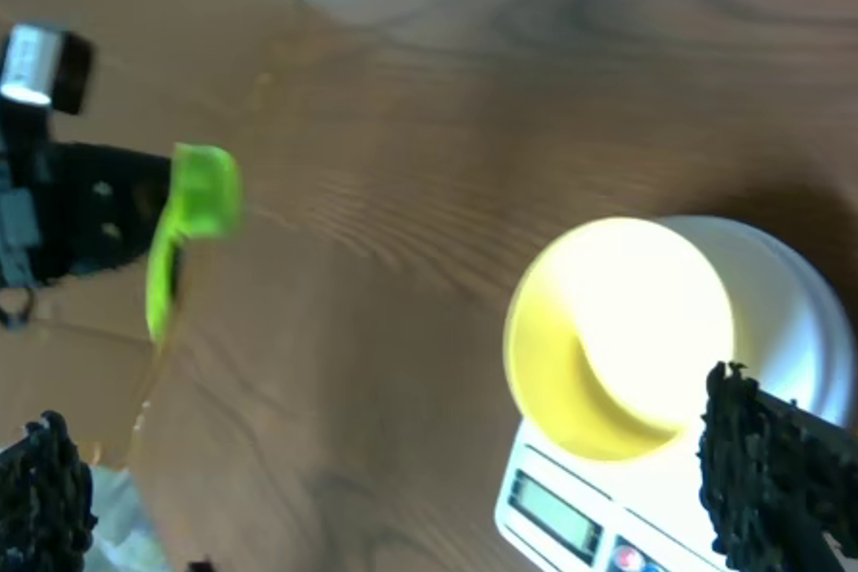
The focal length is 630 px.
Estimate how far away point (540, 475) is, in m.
0.376
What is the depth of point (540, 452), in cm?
38.0
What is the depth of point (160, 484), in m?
0.863
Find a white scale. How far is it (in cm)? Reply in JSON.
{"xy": [599, 519], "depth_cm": 33.9}
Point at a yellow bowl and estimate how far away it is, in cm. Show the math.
Pixel: (620, 323)
Endpoints: (560, 445), (673, 231)
Span in pixels = √((673 − 560)² + (445 − 231)²) = 242 px
Physical span ≈ 11.8 cm
Depth = focal length × physical span / span in pixels = 630 × 11.8 / 242 = 30.7 cm
